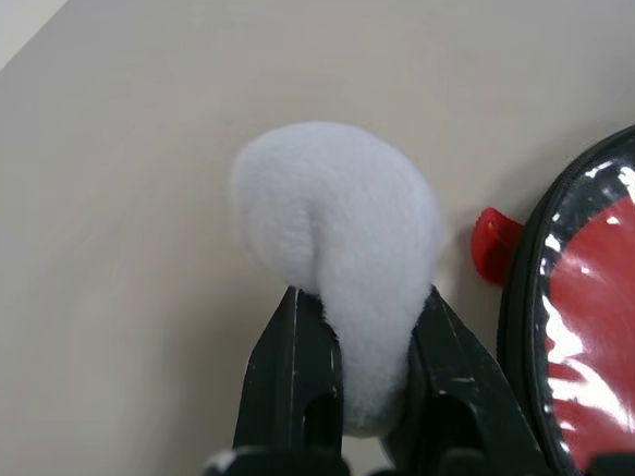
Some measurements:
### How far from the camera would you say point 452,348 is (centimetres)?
6.3 cm

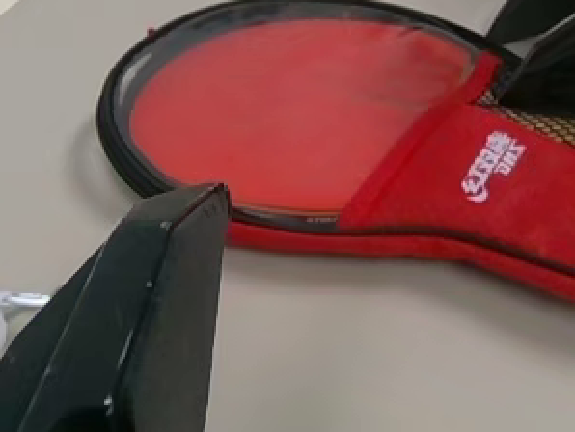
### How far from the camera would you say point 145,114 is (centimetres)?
35.6 cm

